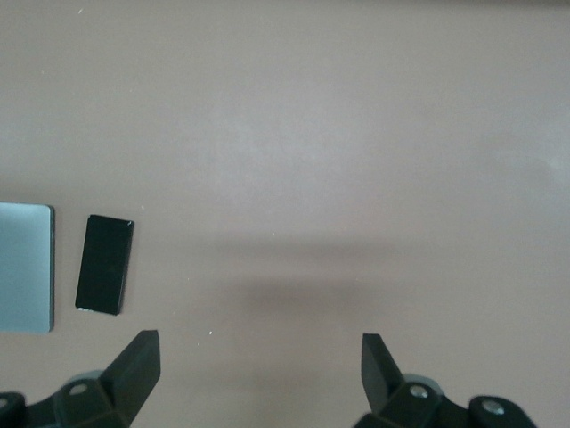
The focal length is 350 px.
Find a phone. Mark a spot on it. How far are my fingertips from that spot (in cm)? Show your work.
Where the fingertips would meet: pixel (264, 341), depth ≈ 16.4 cm
Phone: pixel (103, 264), depth ≈ 55.3 cm
Ahead = object depth − fingertip depth = 55.3 − 16.4 = 38.9 cm
Right of the fingertips ≈ -28.6 cm
Down from the fingertips ≈ 1.9 cm
Straight-line distance = √(ahead² + right² + down²) = √(38.9² + (-28.6)² + 1.9²) = 48.3 cm
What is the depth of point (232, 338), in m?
0.574
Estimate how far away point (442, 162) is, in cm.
55.2
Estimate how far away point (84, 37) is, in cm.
53.5
